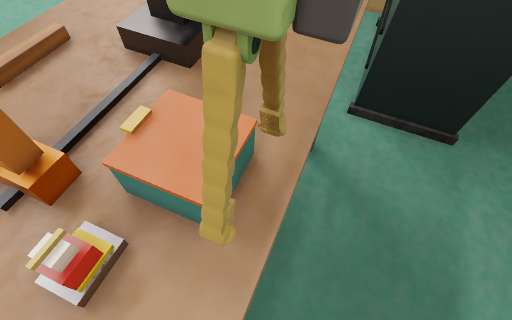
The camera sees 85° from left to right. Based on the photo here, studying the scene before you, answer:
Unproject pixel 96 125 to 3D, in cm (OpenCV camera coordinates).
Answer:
(-26.9, -5.8, 47.2)

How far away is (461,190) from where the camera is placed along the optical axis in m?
1.257

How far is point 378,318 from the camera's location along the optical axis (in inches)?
37.68

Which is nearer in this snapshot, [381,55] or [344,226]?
[344,226]

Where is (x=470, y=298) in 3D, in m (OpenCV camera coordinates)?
(0.769, 0.497, 1.002)

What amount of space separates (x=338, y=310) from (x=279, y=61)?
1020mm

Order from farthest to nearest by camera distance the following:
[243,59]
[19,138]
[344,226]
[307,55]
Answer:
[344,226] → [307,55] → [19,138] → [243,59]

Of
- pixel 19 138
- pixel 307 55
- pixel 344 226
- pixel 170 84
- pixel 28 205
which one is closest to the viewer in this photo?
pixel 19 138

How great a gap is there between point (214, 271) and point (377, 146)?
124.7 centimetres

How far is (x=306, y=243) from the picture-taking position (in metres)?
1.098

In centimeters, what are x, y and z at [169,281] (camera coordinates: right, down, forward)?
(-10.4, 14.6, 33.6)

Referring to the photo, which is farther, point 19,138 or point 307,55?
point 307,55

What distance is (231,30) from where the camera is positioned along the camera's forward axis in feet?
0.357

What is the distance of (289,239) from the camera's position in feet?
3.624

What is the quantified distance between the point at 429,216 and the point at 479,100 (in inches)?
21.43

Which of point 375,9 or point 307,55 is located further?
point 375,9

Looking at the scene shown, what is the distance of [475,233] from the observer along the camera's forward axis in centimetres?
114.3

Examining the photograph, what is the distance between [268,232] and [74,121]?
1.238ft

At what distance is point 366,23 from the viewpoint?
6.675 ft

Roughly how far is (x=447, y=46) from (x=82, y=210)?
1.318 metres

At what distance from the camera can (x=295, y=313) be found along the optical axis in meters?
0.958

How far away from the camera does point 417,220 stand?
116.7 centimetres

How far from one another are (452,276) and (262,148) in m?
1.037
